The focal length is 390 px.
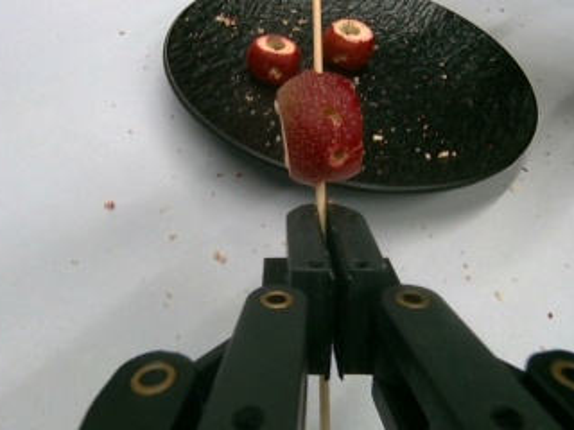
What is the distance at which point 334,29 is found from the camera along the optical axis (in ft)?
0.740

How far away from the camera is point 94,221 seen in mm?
161

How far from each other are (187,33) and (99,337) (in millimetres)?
171

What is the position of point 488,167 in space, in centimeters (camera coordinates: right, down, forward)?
(9.2, -2.2, 17.8)

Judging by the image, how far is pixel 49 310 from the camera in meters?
0.136

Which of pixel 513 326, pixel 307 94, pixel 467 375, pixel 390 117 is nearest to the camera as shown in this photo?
pixel 467 375

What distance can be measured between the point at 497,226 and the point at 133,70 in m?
0.215

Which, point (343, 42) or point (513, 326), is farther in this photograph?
point (343, 42)

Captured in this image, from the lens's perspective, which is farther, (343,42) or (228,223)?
(343,42)

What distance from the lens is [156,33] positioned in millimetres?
255

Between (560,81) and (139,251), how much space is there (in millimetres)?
303

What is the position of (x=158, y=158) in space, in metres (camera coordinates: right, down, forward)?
(-0.062, -0.027, 0.186)

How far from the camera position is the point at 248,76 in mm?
218

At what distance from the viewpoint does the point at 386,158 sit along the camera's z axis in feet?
0.605

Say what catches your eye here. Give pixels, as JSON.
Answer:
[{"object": "thin wooden skewer", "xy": [316, 34]}]

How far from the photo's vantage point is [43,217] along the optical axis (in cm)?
15.9

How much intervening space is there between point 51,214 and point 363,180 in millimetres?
132

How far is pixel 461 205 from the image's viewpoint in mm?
191
